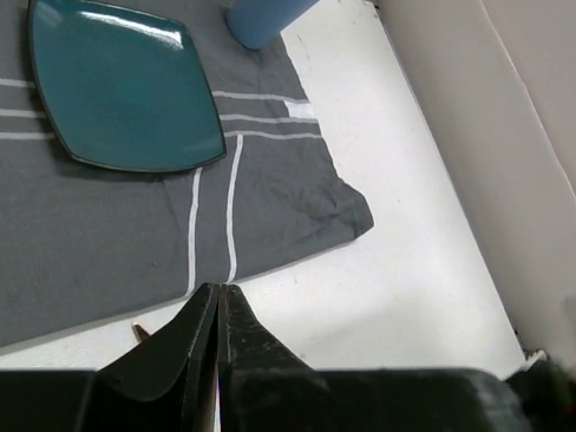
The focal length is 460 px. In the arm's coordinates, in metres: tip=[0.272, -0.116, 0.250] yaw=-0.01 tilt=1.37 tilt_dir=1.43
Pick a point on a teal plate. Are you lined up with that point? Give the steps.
Teal plate: at (120, 80)
Going straight down, the gripper lands at: (46, 381)
Offset right in the picture ≈ 0.018 m
Offset up in the picture ≈ 0.277 m
Picture right, in the arm's axes = (cos(yaw), sin(yaw)) = (cos(-0.01), sin(-0.01)) = (1.000, -0.010)
Picture up, in the arm's axes = (-sin(yaw), cos(yaw)) = (0.010, 1.000)
Move = offset right * picture right + offset up * picture up = 0.018 * (1.000, -0.010) + 0.277 * (0.010, 1.000) = (0.021, 0.277) m
New position = tip + move = (0.272, -0.116) + (0.021, 0.277) = (0.293, 0.161) m
Distance to move = sqrt(0.021^2 + 0.277^2) = 0.278 m
Lined up (within 0.02 m)? 0.278 >= 0.02, so no
